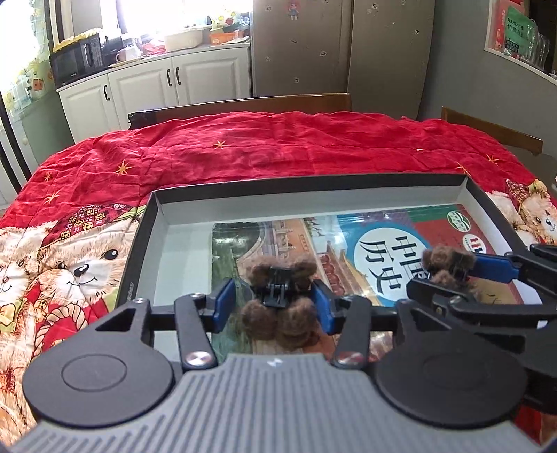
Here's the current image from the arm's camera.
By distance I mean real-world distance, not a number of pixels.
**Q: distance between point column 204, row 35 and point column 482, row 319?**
Approximately 181.4 cm.

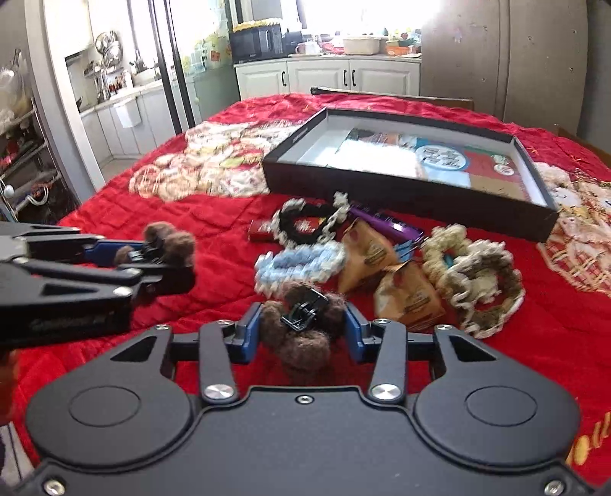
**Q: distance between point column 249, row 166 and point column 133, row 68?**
Approximately 375.0 cm.

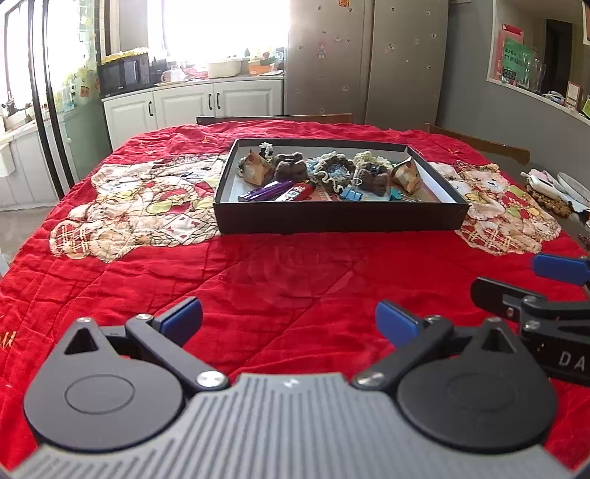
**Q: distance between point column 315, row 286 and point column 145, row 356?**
Approximately 19.2 cm.

